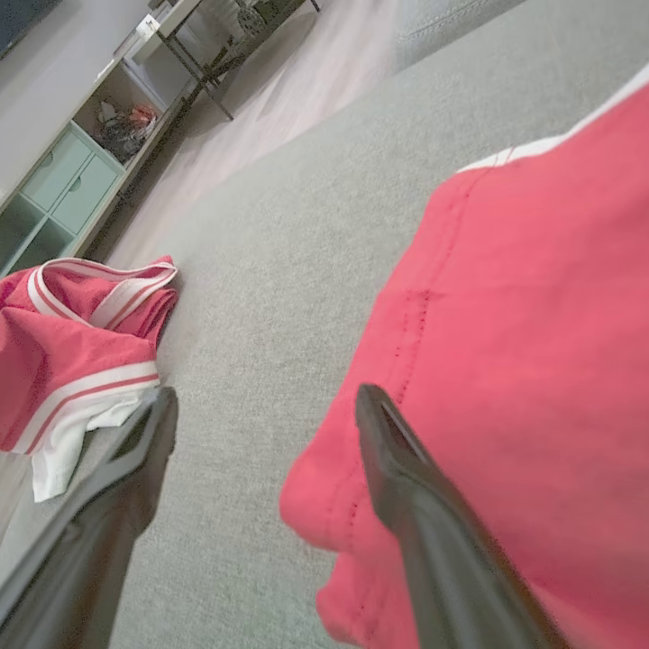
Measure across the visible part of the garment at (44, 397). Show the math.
Physical size ≈ 17.3 cm
Edge pixels: (42, 264), (46, 499)
Size in the image = √((46 - 42)² + (499 - 264)²) = 235 px
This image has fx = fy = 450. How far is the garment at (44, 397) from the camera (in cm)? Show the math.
Distance = focal length × physical size / size in the image = 450 × 17.3 / 235 = 33.1 cm
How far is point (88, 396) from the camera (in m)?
0.30
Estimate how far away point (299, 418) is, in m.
0.19
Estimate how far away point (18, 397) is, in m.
0.32
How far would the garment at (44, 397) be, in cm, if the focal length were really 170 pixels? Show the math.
Distance = focal length × physical size / size in the image = 170 × 17.3 / 235 = 12.5 cm
